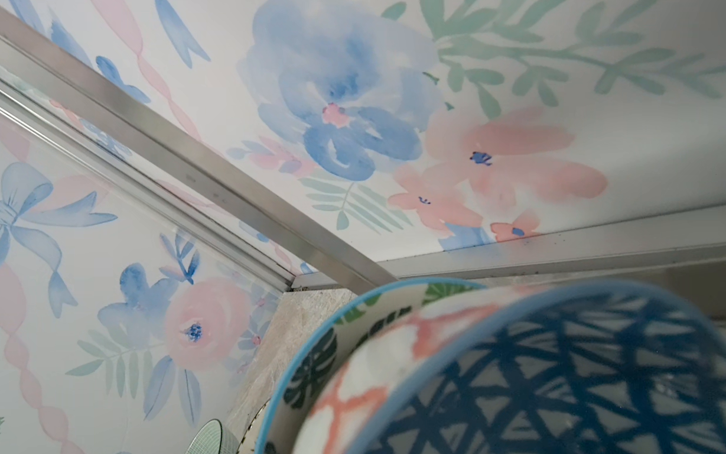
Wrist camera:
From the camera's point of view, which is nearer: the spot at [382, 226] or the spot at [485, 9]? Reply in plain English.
the spot at [485, 9]
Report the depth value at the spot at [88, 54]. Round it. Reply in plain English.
Somewhere near 0.35 m.
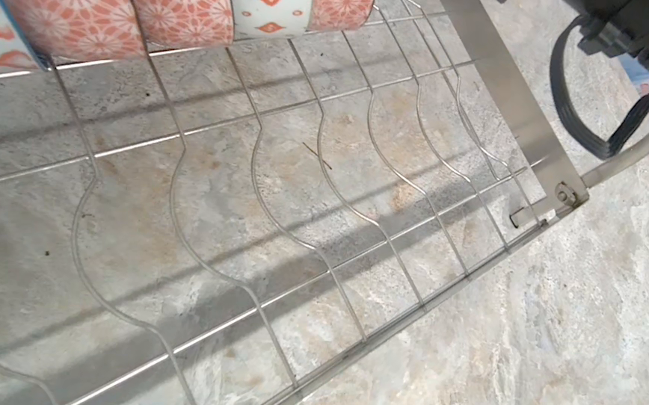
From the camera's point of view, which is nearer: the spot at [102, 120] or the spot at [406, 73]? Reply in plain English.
the spot at [102, 120]
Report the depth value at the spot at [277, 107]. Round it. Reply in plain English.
Somewhere near 0.32 m.
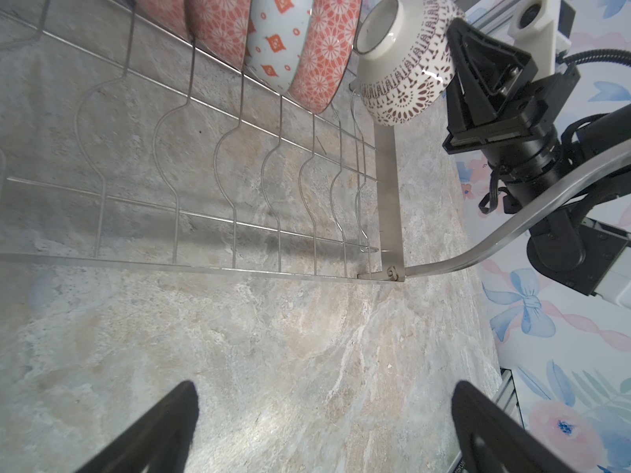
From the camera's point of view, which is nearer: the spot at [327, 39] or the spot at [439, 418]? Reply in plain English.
the spot at [327, 39]
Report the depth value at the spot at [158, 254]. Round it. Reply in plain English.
Somewhere near 0.21 m.
